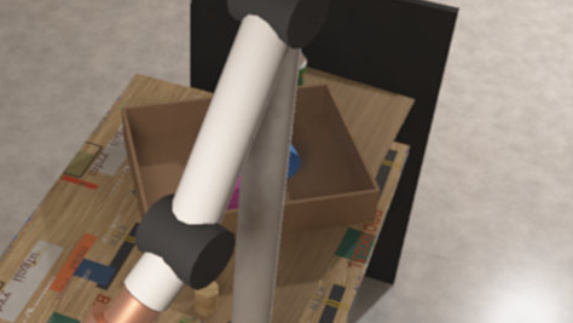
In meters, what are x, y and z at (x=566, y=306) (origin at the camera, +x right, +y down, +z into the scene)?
(0.736, 0.383, 2.580)

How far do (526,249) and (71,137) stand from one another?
1382mm

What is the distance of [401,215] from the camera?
241.1cm

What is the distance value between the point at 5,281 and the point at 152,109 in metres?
0.431

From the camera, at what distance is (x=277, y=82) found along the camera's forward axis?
0.982 metres

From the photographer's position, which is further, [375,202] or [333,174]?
[333,174]

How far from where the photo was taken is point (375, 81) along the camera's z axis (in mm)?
2170

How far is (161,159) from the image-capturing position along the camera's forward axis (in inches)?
69.40

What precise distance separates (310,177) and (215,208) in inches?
32.46

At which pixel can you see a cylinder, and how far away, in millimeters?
(207, 300), 1484 millimeters

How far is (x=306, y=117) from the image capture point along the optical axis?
1.878 meters

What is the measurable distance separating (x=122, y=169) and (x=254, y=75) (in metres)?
0.863

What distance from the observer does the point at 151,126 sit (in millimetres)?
1795

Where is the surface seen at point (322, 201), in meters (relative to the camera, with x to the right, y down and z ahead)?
(0.060, 0.067, 1.619)

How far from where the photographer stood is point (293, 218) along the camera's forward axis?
5.345 feet

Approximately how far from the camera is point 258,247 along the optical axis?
1.152 m
